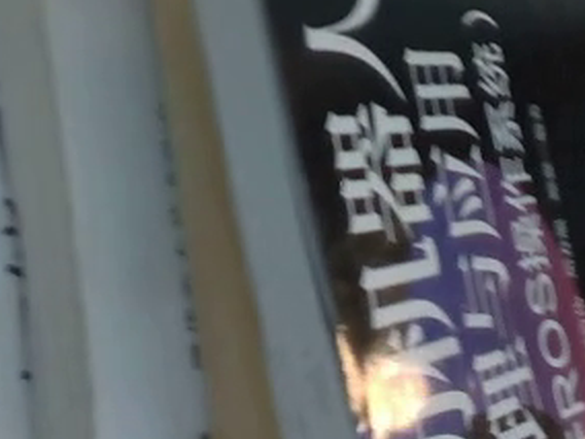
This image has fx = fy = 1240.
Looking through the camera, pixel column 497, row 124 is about twenty-nine centimetres away.
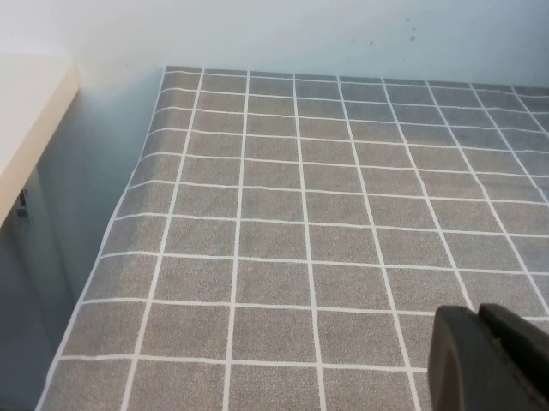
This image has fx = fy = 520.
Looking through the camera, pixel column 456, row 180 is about forty-eight centimetres away.
